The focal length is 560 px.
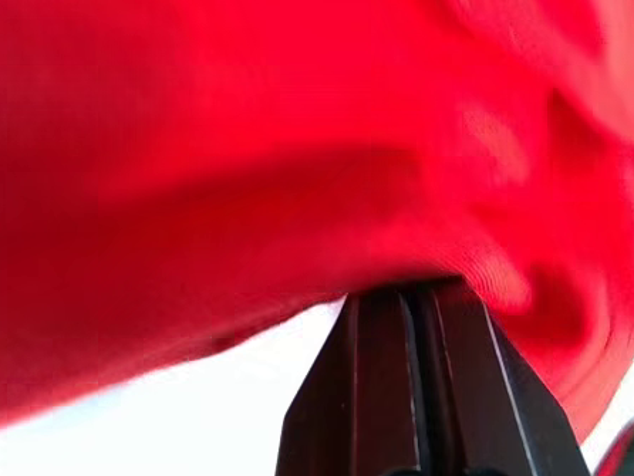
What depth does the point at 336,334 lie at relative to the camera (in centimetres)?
7.0

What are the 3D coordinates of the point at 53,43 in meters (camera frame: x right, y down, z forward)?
(-0.042, -0.031, 0.092)

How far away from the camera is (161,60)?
9.3cm

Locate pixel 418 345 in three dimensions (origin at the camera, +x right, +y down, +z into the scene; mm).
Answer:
(13, 14, 70)

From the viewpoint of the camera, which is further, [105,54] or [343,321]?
[105,54]

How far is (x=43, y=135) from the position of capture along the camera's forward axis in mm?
94

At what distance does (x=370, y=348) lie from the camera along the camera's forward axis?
0.07 metres

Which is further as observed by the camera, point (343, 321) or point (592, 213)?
point (592, 213)

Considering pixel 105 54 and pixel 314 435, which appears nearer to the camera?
pixel 314 435

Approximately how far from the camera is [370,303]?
7.1cm

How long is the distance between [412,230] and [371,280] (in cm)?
1.0

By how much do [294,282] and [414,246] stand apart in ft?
0.06

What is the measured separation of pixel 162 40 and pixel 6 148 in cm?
3.1

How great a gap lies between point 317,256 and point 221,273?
1.4cm

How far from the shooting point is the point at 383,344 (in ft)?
0.22

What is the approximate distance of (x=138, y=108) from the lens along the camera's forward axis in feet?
0.31

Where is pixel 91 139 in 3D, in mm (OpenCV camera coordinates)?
(-37, -16, 95)

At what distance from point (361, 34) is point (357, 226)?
0.100 feet

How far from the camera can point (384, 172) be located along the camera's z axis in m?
0.09

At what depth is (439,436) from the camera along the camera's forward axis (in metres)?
0.06

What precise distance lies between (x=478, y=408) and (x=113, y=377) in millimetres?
51
